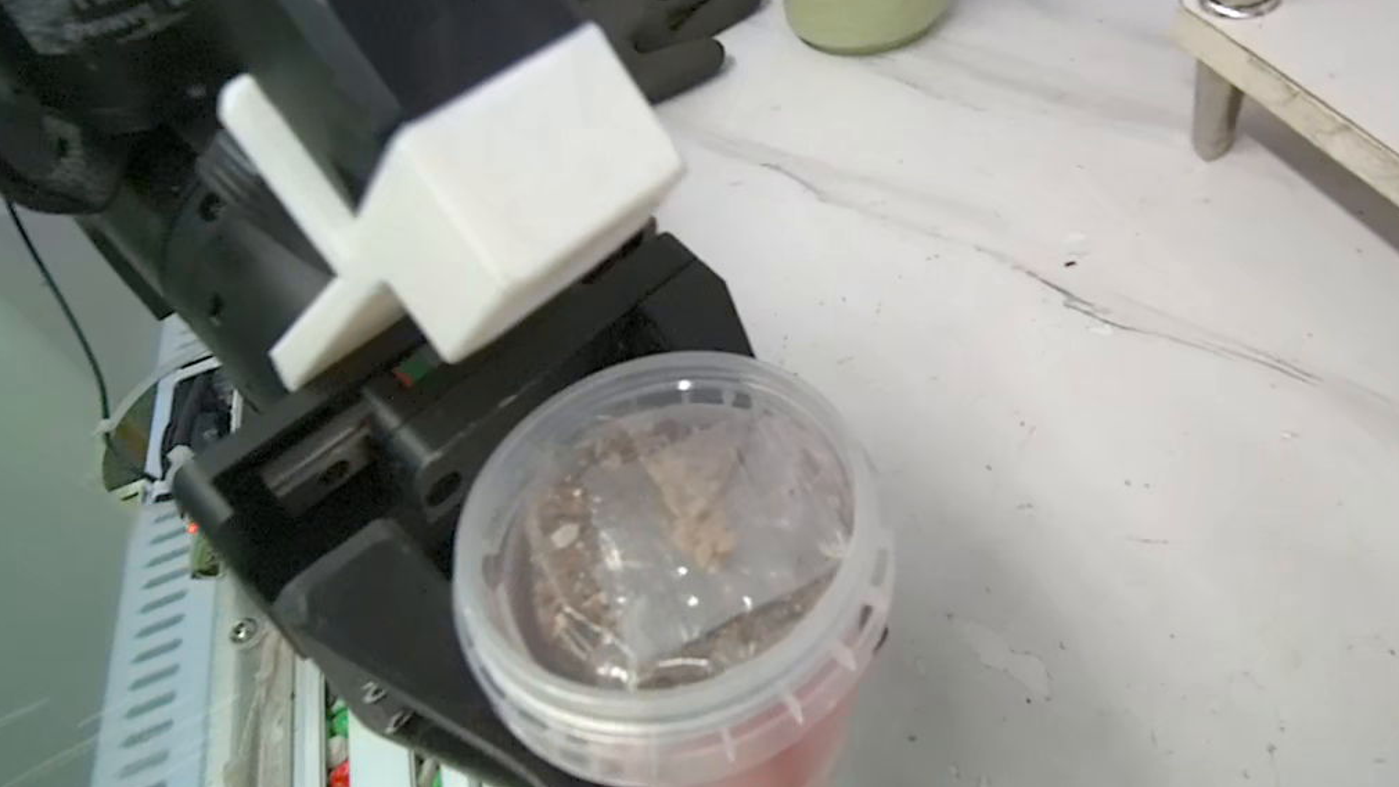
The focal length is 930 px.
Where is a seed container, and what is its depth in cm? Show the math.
Location: (678, 575)
Endpoints: (589, 780), (765, 364)
Span in the image = √((765 - 589)² + (780 - 364)²) = 452 px
Real span ≈ 6.7 cm
Distance = focal length · real span / span in the image = 930 · 6.7 / 452 = 13.8 cm
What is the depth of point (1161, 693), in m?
0.28
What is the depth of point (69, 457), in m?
0.43
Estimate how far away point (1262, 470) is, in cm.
32.1
